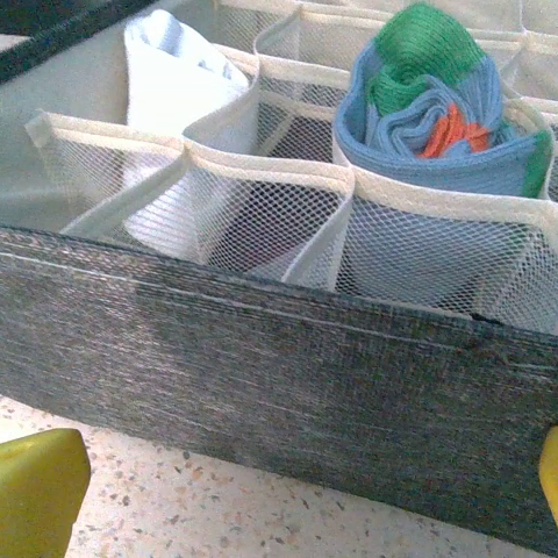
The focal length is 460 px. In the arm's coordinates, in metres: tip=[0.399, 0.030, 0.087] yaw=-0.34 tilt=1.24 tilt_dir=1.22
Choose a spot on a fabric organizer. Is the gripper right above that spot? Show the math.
Fabric organizer: pixel (347, 360)
Spot straight below the gripper: (304, 553)
Offset right in the picture ≈ 0.006 m
Offset up in the picture ≈ 0.013 m
Picture right, in the arm's axes = (cos(yaw), sin(yaw)) = (cos(-0.34), sin(-0.34)) = (0.943, -0.333)
Picture up, in the arm's axes = (-sin(yaw), cos(yaw)) = (0.333, 0.943)
Move = offset right · picture right + offset up · picture up = 0.006 · (0.943, -0.333) + 0.013 · (0.333, 0.943) = (0.010, 0.010) m
New position = tip + move = (0.399, 0.030) + (0.010, 0.010) = (0.409, 0.040) m
Length of the move = √(0.010² + 0.010²) = 0.014 m
Lined up (within 0.02 m)? 0.014 < 0.02, so yes
